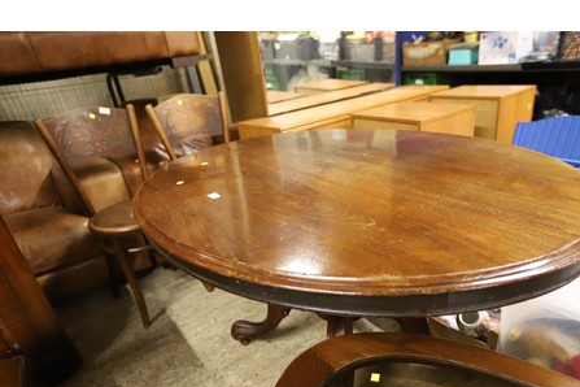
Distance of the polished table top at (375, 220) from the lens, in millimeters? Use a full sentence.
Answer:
The camera is separated from the polished table top at (375, 220) by 1009 millimeters.
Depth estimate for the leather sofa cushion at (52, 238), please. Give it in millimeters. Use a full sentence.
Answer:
Measured from the camera, the leather sofa cushion at (52, 238) is 1841 millimeters away.
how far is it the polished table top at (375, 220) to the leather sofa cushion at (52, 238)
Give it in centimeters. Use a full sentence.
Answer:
The distance of the polished table top at (375, 220) from the leather sofa cushion at (52, 238) is about 148.6 centimeters.
